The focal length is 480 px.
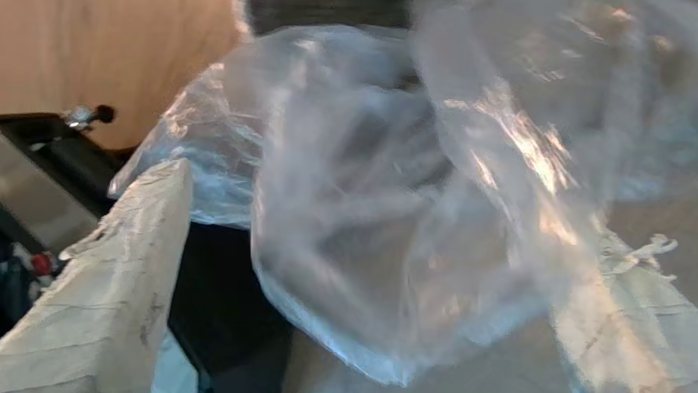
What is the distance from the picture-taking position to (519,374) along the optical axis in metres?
0.566

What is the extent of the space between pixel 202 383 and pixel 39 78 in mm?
702

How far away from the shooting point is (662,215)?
1.499 ft

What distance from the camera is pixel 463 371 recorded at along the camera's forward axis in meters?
0.605

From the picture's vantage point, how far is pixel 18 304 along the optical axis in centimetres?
63.6

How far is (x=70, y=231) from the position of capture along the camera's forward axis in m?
0.464

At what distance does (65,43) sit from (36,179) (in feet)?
1.410

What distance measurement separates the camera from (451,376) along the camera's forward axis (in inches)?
24.22

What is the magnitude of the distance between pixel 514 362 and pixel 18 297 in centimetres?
66.3

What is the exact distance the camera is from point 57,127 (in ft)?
1.712

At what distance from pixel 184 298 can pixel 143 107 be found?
1.303 feet

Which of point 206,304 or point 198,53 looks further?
point 198,53

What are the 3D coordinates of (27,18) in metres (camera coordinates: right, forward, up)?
(-0.570, 0.811, 0.316)

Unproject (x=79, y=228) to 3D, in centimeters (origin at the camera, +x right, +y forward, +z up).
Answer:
(-26.5, 45.2, -3.2)

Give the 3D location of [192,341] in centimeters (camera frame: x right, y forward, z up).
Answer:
(-15.3, 45.5, -14.1)

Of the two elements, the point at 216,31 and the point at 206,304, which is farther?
the point at 216,31

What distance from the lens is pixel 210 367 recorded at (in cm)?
46.5

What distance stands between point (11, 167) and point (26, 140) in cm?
3.3

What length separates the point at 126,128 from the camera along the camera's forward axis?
76.5cm

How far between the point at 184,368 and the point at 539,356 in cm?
38.4
